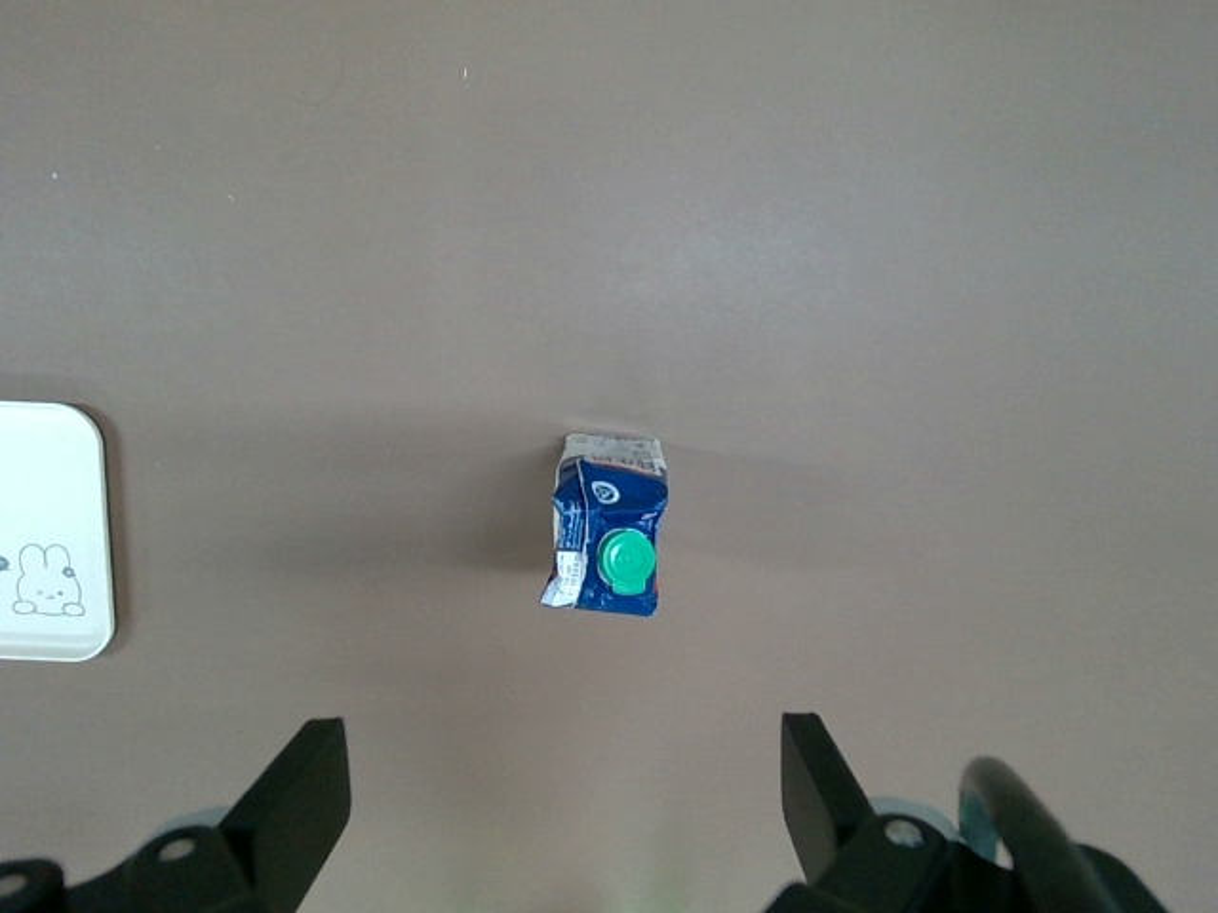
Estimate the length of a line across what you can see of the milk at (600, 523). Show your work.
True size ≈ 5.8 cm
Edges: (554, 519), (658, 529)
Size in pixels = √((658 − 554)² + (529 − 519)²) = 104 px
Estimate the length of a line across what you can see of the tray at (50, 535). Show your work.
True size ≈ 22.2 cm
Edges: (58, 404), (58, 660)
Size in pixels = 660 − 404 = 256 px
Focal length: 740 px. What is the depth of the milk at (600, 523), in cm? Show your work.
Depth = focal length × true size ÷ size in pixels = 740 × 5.8 ÷ 104 = 41.3 cm
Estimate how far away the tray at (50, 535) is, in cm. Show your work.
Depth = focal length × true size ÷ size in pixels = 740 × 22.2 ÷ 256 = 64.2 cm
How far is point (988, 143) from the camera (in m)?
0.56
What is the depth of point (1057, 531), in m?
0.61
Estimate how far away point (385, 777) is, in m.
0.65
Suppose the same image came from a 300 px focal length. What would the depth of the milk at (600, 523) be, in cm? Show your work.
Depth = focal length × true size ÷ size in pixels = 300 × 5.8 ÷ 104 = 16.7 cm
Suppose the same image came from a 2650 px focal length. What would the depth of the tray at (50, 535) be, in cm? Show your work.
Depth = focal length × true size ÷ size in pixels = 2650 × 22.2 ÷ 256 = 229.8 cm
